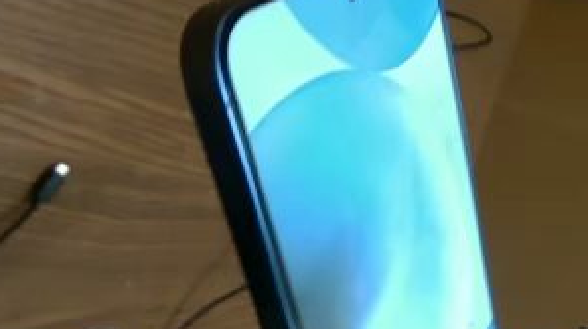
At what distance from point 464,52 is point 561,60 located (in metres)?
0.205

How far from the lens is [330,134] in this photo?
0.107 meters

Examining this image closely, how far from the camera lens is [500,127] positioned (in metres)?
1.004

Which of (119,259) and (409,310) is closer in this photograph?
(409,310)

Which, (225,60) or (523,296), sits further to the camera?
(523,296)

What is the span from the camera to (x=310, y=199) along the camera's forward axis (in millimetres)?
104

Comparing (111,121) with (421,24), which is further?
(111,121)

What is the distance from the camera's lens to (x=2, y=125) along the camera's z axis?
0.401 metres

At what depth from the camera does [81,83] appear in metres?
0.434

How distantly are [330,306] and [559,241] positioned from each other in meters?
0.907

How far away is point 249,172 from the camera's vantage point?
0.307 feet

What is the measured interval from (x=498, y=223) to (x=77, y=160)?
28.10 inches

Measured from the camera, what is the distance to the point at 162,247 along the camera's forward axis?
534 millimetres

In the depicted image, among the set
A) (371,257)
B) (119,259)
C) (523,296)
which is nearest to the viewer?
(371,257)

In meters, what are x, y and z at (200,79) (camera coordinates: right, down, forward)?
(-0.013, -0.012, 0.090)

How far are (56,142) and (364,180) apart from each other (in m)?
0.358

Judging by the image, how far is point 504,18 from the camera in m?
0.941

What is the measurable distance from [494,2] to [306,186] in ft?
2.885

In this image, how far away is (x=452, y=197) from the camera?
143mm

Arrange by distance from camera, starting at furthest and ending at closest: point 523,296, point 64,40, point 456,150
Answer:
1. point 523,296
2. point 64,40
3. point 456,150

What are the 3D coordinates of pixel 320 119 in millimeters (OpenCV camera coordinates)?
(4, -7, 105)

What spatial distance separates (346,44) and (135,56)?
37.4cm

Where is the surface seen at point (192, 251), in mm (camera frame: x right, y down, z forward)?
(-86, 74, 563)
